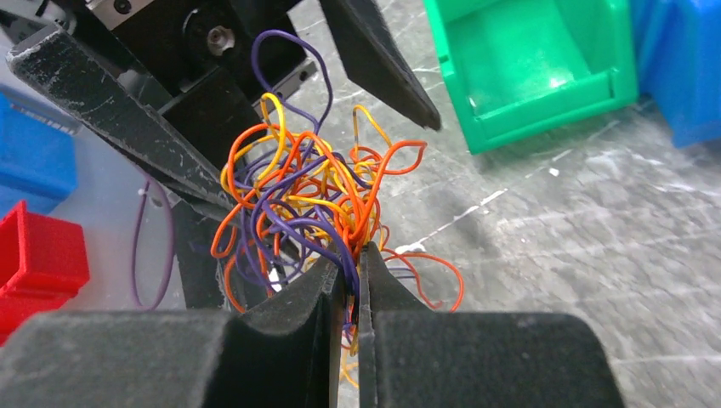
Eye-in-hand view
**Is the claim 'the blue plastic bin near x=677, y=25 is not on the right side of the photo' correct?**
no

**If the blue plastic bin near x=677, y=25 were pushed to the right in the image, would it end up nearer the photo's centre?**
no

